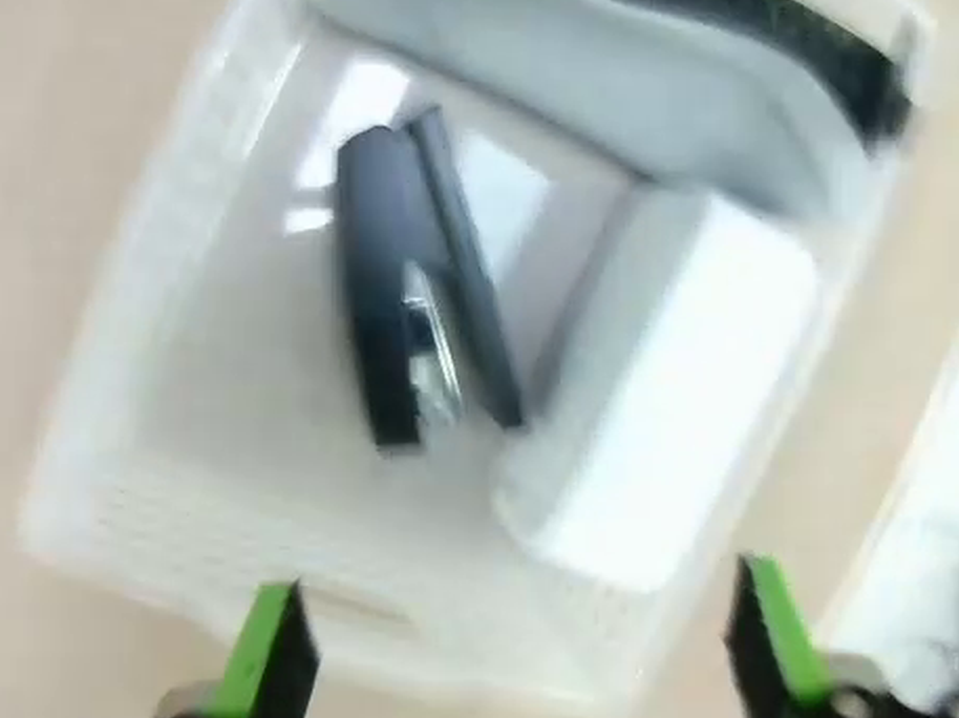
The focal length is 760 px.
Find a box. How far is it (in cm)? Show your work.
Location: (670, 383)
Edges: (562, 568), (752, 217)
Size in the image = √((752 - 562)² + (568 - 217)²) = 399 px
Actual size ≈ 12.9 cm
Distance = focal length × actual size / size in the image = 760 × 12.9 / 399 = 24.6 cm
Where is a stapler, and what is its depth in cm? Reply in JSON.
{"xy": [408, 288], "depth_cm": 25.0}
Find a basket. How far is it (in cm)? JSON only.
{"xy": [189, 519], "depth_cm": 25.5}
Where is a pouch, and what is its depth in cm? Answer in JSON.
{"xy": [628, 17], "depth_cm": 18.1}
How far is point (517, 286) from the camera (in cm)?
28.6
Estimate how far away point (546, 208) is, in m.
0.282
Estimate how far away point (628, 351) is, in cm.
23.8
